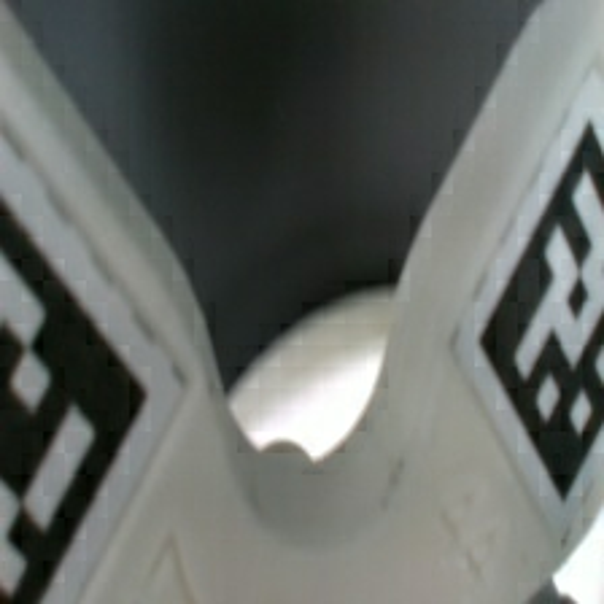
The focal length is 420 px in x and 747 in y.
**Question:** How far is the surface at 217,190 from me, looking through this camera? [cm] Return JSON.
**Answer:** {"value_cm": 12.9}

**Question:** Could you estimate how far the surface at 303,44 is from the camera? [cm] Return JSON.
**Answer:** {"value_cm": 12.0}

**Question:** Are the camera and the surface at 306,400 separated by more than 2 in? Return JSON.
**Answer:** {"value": true}

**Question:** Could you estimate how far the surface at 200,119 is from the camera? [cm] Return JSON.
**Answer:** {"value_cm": 12.3}

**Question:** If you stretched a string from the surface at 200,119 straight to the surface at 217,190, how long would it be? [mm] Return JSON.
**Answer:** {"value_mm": 12}

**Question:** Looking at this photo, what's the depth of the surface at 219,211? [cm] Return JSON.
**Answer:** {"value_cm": 13.0}

